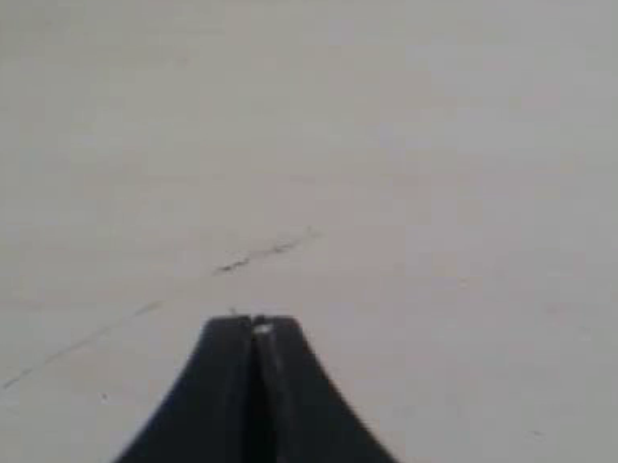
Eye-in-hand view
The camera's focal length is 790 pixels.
Of point <309, 375> and point <181, 147>, the lower depth value goes to point <309, 375>.
Of point <568, 69> and point <115, 296>, the lower depth value goes to point <115, 296>.
Of point <84, 227> and point <467, 418>, the lower depth value goes to point <467, 418>.
